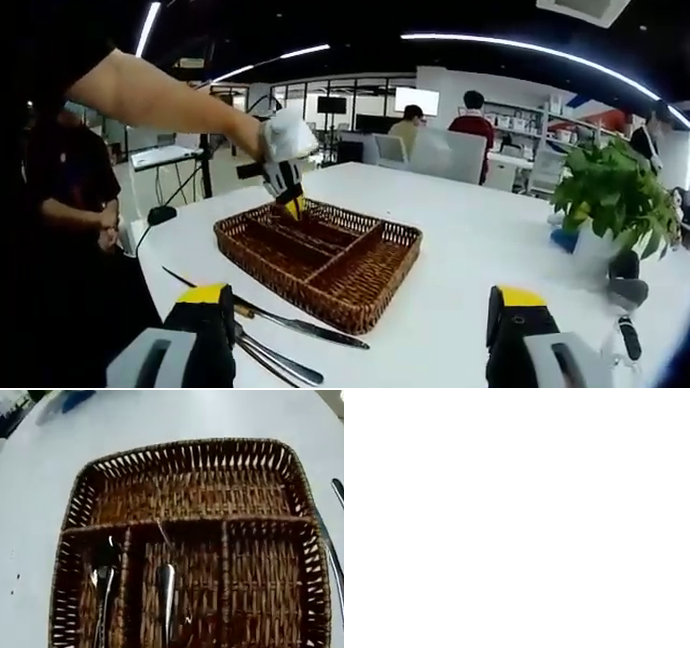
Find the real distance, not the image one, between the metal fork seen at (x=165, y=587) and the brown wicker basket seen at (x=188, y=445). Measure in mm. Approximately 152 millimeters.
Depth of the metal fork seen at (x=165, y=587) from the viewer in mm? I'd say 177 millimeters.
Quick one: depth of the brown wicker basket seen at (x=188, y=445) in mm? Somewhere near 209 millimeters.
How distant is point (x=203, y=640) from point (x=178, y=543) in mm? The distance is about 99 millimeters.
